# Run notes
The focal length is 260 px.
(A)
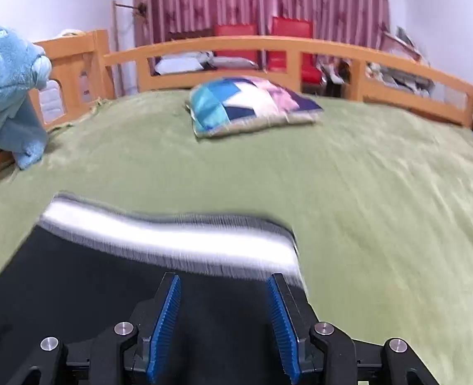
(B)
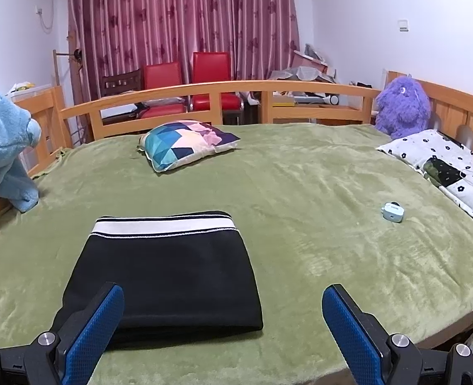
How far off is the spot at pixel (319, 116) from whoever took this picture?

139.1 centimeters.

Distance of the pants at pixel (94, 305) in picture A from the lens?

Approximately 15.8 centimeters.

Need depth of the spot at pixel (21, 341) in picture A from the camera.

Looks like 12.0 centimeters.

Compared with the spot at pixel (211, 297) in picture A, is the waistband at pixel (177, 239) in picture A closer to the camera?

No

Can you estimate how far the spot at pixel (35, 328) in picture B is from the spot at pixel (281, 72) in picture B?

My estimate is 261.8 centimeters.

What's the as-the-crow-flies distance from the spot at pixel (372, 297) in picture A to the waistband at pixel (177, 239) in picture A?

20.8 centimeters or so.

